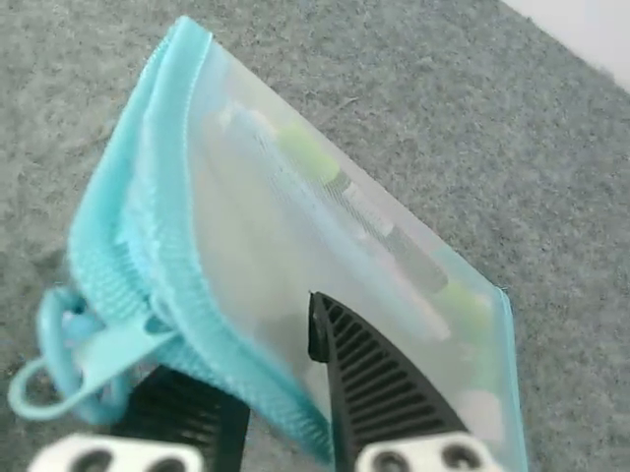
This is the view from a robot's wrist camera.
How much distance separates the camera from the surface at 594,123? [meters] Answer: Approximately 0.354 m
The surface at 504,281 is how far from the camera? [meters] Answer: Approximately 0.283 m
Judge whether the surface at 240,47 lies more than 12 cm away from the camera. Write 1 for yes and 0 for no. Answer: 1
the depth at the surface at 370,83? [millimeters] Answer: Approximately 317 mm
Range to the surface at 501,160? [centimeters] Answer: Approximately 31.8 cm
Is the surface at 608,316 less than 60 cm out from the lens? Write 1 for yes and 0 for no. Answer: 1
